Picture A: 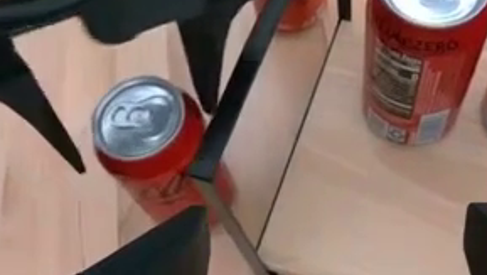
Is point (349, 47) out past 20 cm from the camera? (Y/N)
Y
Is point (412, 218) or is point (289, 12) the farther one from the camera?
point (289, 12)
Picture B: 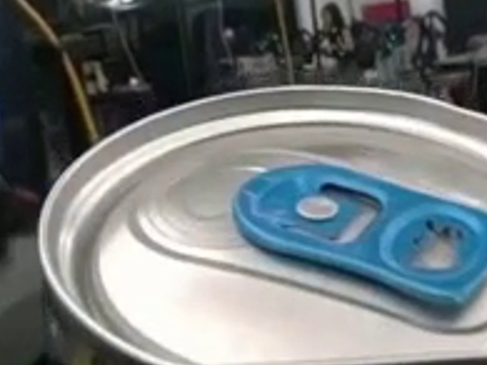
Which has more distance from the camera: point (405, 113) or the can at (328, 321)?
point (405, 113)
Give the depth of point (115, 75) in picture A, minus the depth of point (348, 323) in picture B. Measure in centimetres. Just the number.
41.2
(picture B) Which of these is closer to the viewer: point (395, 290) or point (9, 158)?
point (395, 290)
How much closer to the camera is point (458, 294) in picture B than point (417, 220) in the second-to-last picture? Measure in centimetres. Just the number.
26.5
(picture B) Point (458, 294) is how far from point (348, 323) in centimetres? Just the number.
1.0
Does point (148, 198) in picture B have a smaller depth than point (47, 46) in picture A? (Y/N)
Y
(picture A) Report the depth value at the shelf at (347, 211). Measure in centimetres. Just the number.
34.6
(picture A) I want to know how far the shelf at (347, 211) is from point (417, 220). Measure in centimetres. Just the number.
4.4
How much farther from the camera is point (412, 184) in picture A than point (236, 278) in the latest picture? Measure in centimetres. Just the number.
27.2
